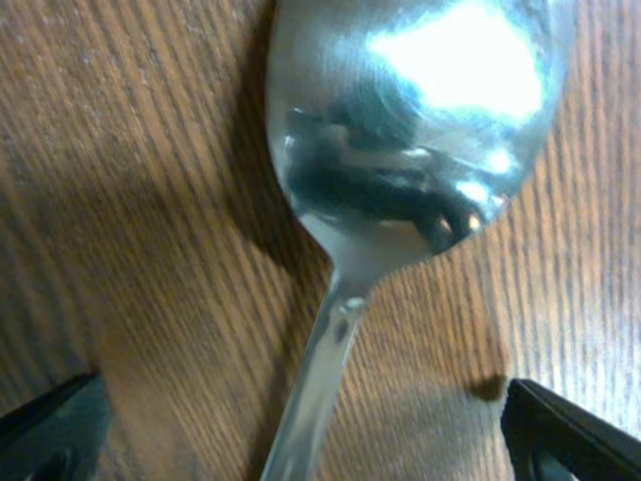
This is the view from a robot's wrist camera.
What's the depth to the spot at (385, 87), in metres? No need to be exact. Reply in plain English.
The spot at (385, 87) has a depth from the camera of 0.06 metres.

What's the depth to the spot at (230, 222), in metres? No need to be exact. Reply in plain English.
The spot at (230, 222) has a depth from the camera of 0.08 metres.

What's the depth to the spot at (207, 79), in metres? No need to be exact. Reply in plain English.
The spot at (207, 79) has a depth from the camera of 0.07 metres.

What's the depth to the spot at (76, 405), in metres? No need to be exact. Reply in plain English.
The spot at (76, 405) has a depth from the camera of 0.08 metres.

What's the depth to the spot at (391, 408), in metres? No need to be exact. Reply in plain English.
The spot at (391, 408) has a depth from the camera of 0.10 metres.

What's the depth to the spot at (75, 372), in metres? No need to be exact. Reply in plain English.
The spot at (75, 372) has a depth from the camera of 0.09 metres.

